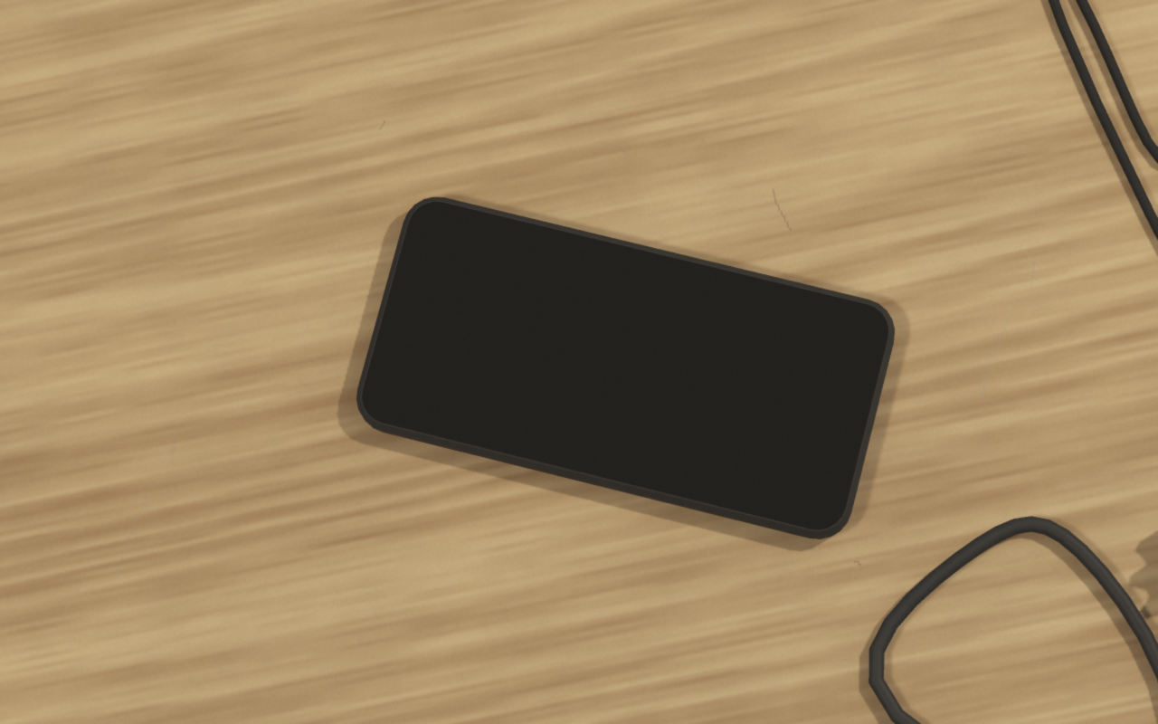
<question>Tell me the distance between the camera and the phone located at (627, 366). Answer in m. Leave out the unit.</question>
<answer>1.060</answer>
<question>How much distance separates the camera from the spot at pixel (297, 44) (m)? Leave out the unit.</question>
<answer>1.095</answer>
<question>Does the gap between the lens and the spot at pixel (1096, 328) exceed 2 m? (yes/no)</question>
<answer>no</answer>
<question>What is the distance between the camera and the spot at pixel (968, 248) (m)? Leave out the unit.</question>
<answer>1.069</answer>
